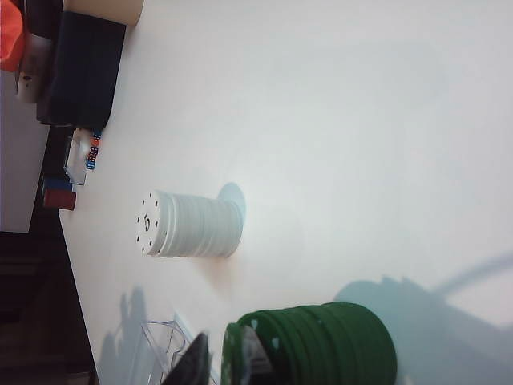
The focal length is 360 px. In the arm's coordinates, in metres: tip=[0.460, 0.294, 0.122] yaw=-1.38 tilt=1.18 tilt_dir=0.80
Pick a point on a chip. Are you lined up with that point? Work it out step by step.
Chip: pixel (233, 353)
Spot straight below the gripper: (325, 331)
Offset right in the picture ≈ -0.028 m
Offset up in the picture ≈ -0.008 m
Picture right, in the arm's axes = (cos(yaw), sin(yaw)) = (cos(-1.38), sin(-1.38)) = (0.190, -0.982)
Picture up, in the arm's axes = (-sin(yaw), cos(yaw)) = (0.982, 0.190)
Move = offset right × picture right + offset up × picture up = -0.028 × (0.190, -0.982) + (-0.008) × (0.982, 0.190) = (-0.013, 0.026) m
New position = tip + move = (0.460, 0.294) + (-0.013, 0.026) = (0.447, 0.320) m
Distance to move = √((-0.013)² + 0.026²) = 0.029 m
Lined up (within 0.02 m)? 0.029 ≥ 0.02, so no
